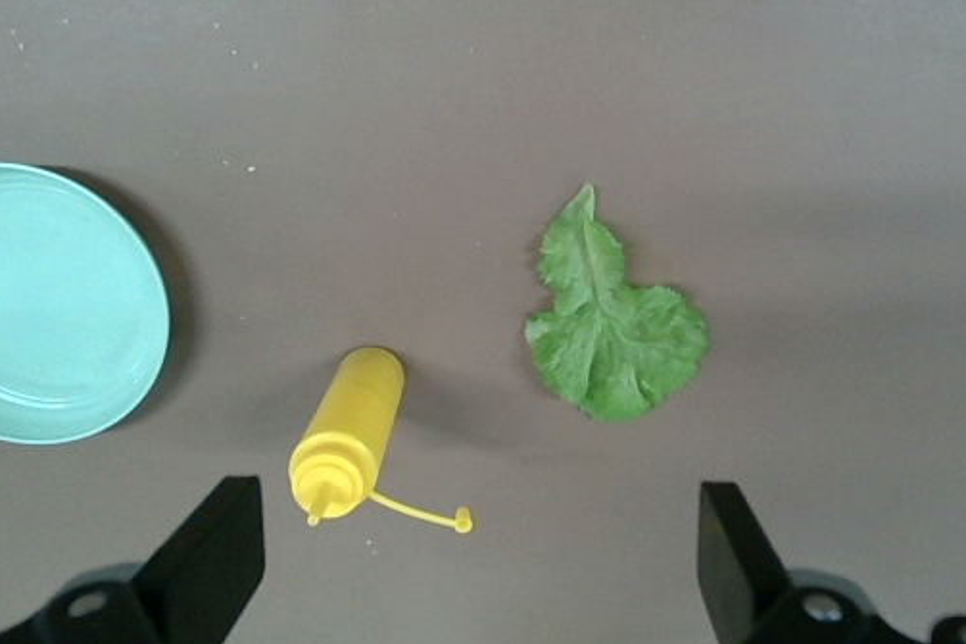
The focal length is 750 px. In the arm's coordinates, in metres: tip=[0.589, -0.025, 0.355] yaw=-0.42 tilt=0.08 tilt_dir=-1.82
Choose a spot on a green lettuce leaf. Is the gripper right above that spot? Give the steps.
Green lettuce leaf: pixel (615, 345)
Going straight down, the gripper lands at: (508, 215)
Offset right in the picture ≈ 0.074 m
Offset up in the picture ≈ -0.092 m
Picture right, in the arm's axes = (cos(yaw), sin(yaw)) = (cos(-0.42), sin(-0.42)) = (0.913, -0.408)
Picture up, in the arm's axes = (-sin(yaw), cos(yaw)) = (0.408, 0.913)
Move = offset right * picture right + offset up * picture up = 0.074 * (0.913, -0.408) + (-0.092) * (0.408, 0.913) = (0.030, -0.114) m
New position = tip + move = (0.589, -0.025) + (0.030, -0.114) = (0.619, -0.139) m
Length of the move = sqrt(0.030^2 + (-0.114)^2) = 0.118 m
Lined up (within 0.02 m)? 0.118 >= 0.02, so no
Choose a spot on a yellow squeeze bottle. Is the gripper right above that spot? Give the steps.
Yellow squeeze bottle: pixel (337, 456)
Going straight down, the gripper lands at: (508, 215)
Offset right in the picture ≈ -0.087 m
Offset up in the picture ≈ -0.095 m
Picture right, in the arm's axes = (cos(yaw), sin(yaw)) = (cos(-0.42), sin(-0.42)) = (0.913, -0.408)
Picture up, in the arm's axes = (-sin(yaw), cos(yaw)) = (0.408, 0.913)
Move = offset right * picture right + offset up * picture up = -0.087 * (0.913, -0.408) + (-0.095) * (0.408, 0.913) = (-0.118, -0.051) m
New position = tip + move = (0.589, -0.025) + (-0.118, -0.051) = (0.471, -0.076) m
Length of the move = sqrt((-0.118)^2 + (-0.051)^2) = 0.129 m
Lined up (within 0.02 m)? 0.129 >= 0.02, so no
